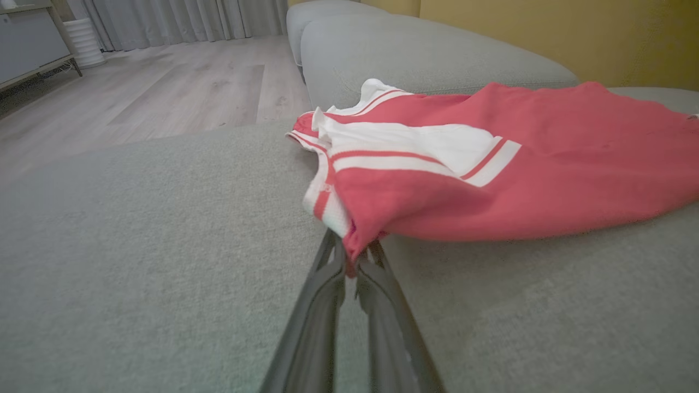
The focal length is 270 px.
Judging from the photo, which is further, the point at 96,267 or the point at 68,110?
the point at 68,110

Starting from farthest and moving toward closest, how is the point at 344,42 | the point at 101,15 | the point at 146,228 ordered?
the point at 101,15 > the point at 344,42 > the point at 146,228

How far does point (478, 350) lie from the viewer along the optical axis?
0.108 meters

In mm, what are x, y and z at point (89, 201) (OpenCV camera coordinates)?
(-200, -5, 197)

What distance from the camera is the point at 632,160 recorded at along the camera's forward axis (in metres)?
0.187

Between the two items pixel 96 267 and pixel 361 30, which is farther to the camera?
pixel 361 30

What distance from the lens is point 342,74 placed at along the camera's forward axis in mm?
568

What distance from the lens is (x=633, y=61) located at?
51.2 cm

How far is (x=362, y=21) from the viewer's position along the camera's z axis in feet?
3.141

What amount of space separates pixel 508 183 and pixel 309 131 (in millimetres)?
157

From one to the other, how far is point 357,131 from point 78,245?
0.660 feet

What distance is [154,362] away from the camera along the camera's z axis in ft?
0.353

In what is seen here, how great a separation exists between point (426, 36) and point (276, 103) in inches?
34.68

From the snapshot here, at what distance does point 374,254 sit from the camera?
0.298ft

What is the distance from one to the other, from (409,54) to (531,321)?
604 mm

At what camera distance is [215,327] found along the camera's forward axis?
0.386 feet

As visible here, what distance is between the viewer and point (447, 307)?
0.121m

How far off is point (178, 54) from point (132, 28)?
84.7 centimetres

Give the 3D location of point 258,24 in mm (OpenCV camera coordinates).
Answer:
(-1013, -2028, 2890)

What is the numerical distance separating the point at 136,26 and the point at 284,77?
7.505 ft

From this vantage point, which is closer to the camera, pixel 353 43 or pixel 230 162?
pixel 230 162

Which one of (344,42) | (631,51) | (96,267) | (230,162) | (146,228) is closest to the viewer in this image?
(96,267)

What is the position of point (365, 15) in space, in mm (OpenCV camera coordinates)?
(65, -788, 1073)
